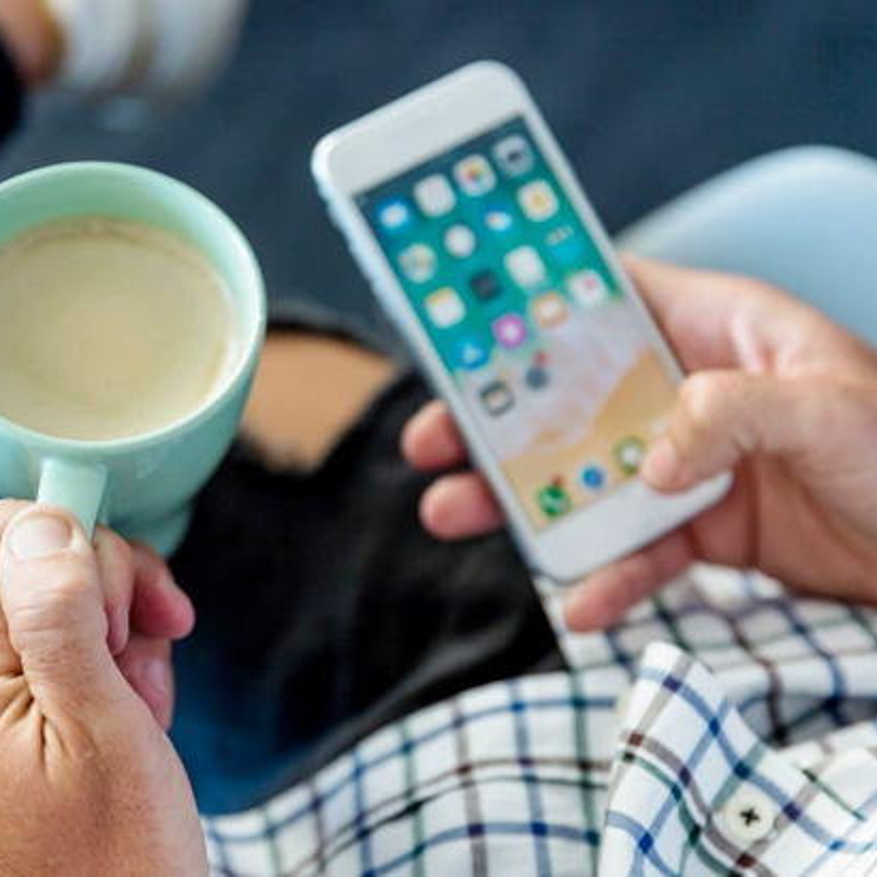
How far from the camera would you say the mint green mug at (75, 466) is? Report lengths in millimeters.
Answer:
470mm
